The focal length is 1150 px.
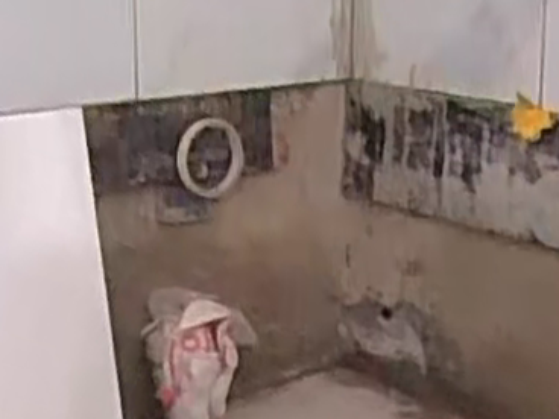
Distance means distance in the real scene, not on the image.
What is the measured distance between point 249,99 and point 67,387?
37.9cm

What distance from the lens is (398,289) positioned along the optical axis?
4.677 feet

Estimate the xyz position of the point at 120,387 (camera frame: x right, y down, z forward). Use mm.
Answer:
(-175, 196, 1269)

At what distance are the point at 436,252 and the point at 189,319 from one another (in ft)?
1.00

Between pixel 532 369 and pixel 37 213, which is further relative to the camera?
pixel 532 369

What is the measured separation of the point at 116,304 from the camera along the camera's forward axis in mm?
1268

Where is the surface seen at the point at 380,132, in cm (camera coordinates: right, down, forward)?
(11.8, -9.0, 135.5)

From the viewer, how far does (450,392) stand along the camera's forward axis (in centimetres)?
141.9

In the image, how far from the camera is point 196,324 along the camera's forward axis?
4.162ft

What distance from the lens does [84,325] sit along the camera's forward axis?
1.24m

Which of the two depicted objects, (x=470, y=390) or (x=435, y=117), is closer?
(x=435, y=117)

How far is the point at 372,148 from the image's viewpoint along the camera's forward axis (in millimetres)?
1381

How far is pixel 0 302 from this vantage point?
1.19 meters

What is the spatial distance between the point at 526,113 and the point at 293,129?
31.5 centimetres

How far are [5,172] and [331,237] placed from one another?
1.523ft

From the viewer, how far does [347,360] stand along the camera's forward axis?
1.51m

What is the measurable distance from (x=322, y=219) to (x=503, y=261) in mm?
240

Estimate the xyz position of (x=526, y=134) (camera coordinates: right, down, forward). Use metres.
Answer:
(0.247, -0.076, 1.171)

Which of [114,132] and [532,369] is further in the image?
[532,369]

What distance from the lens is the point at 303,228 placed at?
4.643 ft

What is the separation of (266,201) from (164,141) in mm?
179
